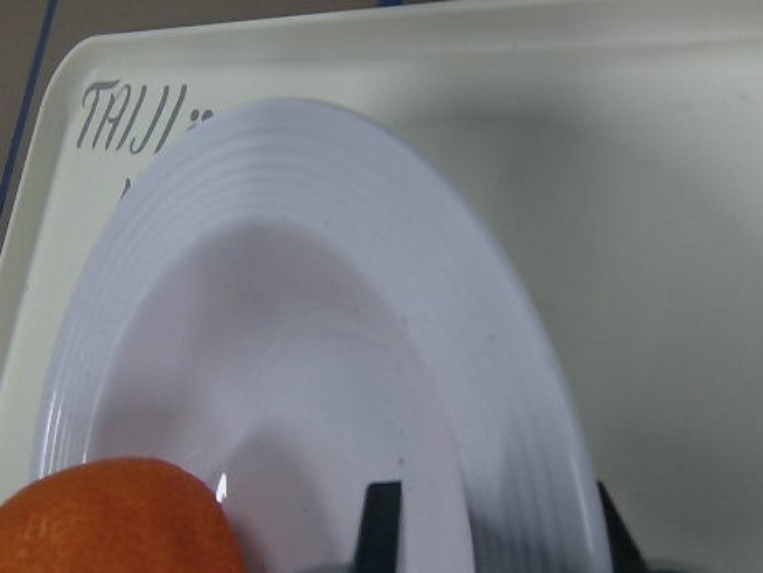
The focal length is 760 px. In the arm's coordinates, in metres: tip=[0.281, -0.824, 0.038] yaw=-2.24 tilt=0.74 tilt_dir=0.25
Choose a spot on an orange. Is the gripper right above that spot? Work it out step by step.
Orange: at (104, 544)
Spot straight below the gripper: (484, 532)
Gap right in the picture ≈ -0.058 m
Gap up in the picture ≈ -0.001 m
Picture right, in the arm's axes = (cos(yaw), sin(yaw)) = (cos(-2.24), sin(-2.24)) = (-0.620, -0.784)
Picture up, in the arm's axes = (-sin(yaw), cos(yaw)) = (0.784, -0.620)
Move = gap right · picture right + gap up · picture up = -0.058 · (-0.620, -0.784) + (-0.001) · (0.784, -0.620) = (0.035, 0.046) m
New position = tip + move = (0.281, -0.824) + (0.035, 0.046) = (0.316, -0.778) m
Distance to move = √(0.035² + 0.046²) = 0.058 m
Lined up (within 0.02 m)? 0.058 ≥ 0.02, so no
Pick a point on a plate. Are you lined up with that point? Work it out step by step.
Plate: at (299, 326)
Spot straight below the gripper: (484, 532)
Gap right in the picture ≈ -0.035 m
Gap up in the picture ≈ 0.045 m
Picture right, in the arm's axes = (cos(yaw), sin(yaw)) = (cos(-2.24), sin(-2.24)) = (-0.620, -0.784)
Picture up, in the arm's axes = (-sin(yaw), cos(yaw)) = (0.784, -0.620)
Move = gap right · picture right + gap up · picture up = -0.035 · (-0.620, -0.784) + 0.045 · (0.784, -0.620) = (0.057, 0.000) m
New position = tip + move = (0.281, -0.824) + (0.057, 0.000) = (0.338, -0.824) m
Distance to move = √(0.057² + 0.000²) = 0.057 m
Lined up (within 0.02 m)? 0.057 ≥ 0.02, so no
